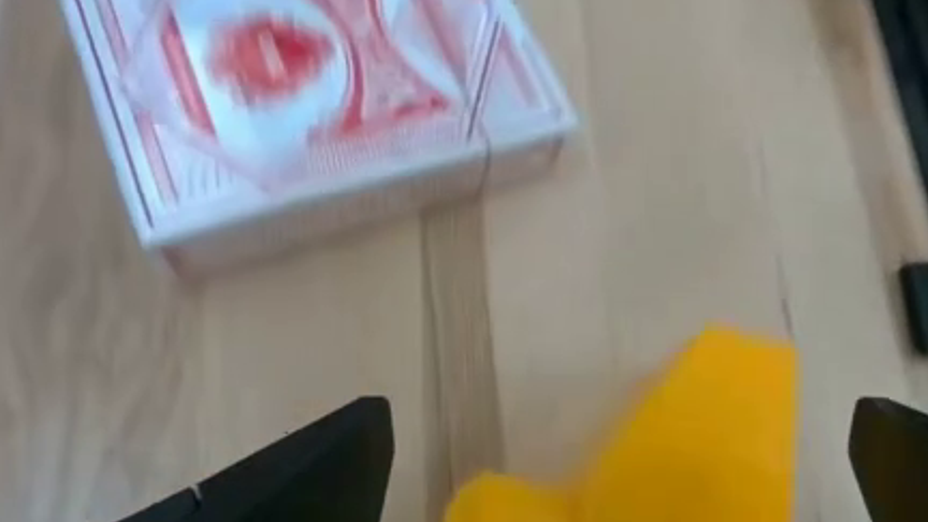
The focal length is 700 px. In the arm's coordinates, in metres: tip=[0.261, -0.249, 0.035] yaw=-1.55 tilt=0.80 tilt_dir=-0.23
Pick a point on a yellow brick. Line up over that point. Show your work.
Yellow brick: pixel (647, 520)
Going straight down, the gripper lands at: (609, 449)
Offset right in the image ≈ 0.007 m
Offset up in the image ≈ -0.011 m
Image right, in the arm's axes = (cos(yaw), sin(yaw)) = (cos(-1.55), sin(-1.55)) = (0.021, -1.000)
Image up, in the arm's axes = (-sin(yaw), cos(yaw)) = (1.000, 0.021)
Move = offset right × image right + offset up × image up = 0.007 × (0.021, -1.000) + (-0.011) × (1.000, 0.021) = (-0.011, -0.007) m
Goal = tip + move = (0.261, -0.249) + (-0.011, -0.007) = (0.250, -0.256) m
Distance to move = √((-0.011)² + (-0.007)²) = 0.013 m
Already lined up (within 0.02 m)? 0.013 < 0.02, so yes
